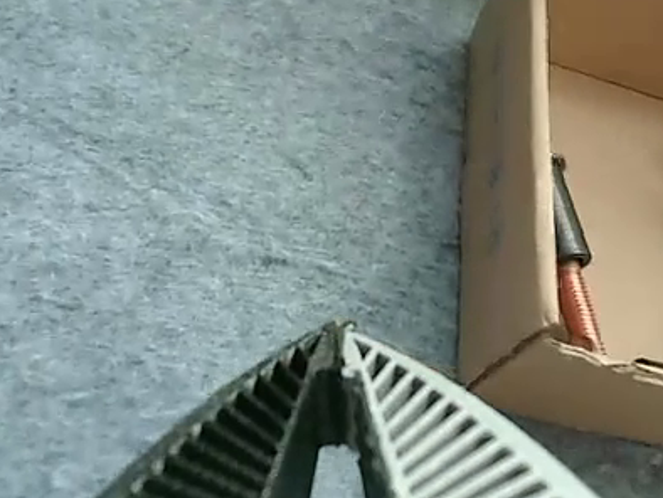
Operator: What distance is the box at x=503, y=167 from the camera at?
Robot: 21.7 centimeters.
Operator: How far into the scene is the spot at pixel x=456, y=189, counting from the camera?
Robot: 25.3 centimeters.
Operator: The spot at pixel x=185, y=7 is how far from the camera?
Robot: 26.2 centimeters.
Operator: For this image, determine the depth of the spot at pixel x=302, y=429.
Robot: 10.9 centimeters.
